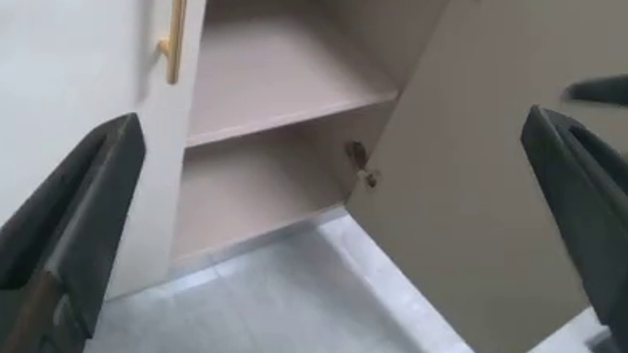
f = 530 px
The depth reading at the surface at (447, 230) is 91.0 centimetres.
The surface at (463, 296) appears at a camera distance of 94.0 centimetres.
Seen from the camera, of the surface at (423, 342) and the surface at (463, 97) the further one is the surface at (423, 342).
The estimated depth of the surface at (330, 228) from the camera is 121.9 centimetres.
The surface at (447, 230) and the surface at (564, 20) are 40.3 centimetres apart.
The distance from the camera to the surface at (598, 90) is 35.8 centimetres.
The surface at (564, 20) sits 62.9 centimetres from the camera.
